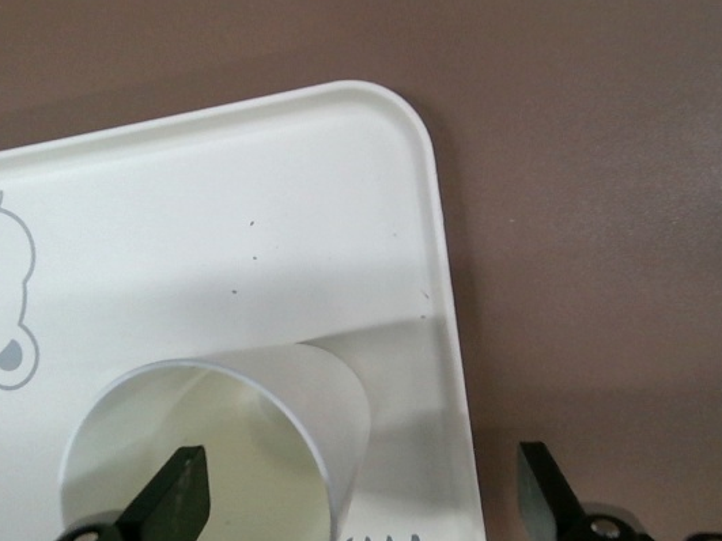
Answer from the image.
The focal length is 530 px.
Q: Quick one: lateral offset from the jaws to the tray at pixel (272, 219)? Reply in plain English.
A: Roughly 1.5 inches to the left for the tray at pixel (272, 219).
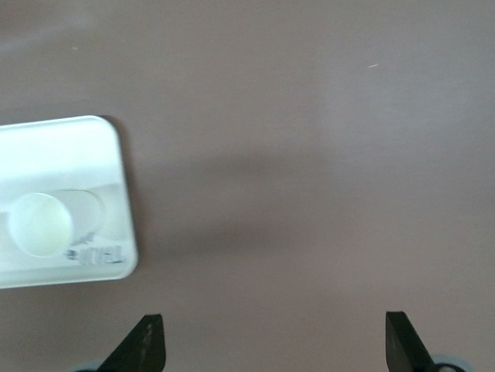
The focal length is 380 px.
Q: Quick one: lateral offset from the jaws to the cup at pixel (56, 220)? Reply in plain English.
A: Roughly 11.2 inches to the left for the cup at pixel (56, 220).
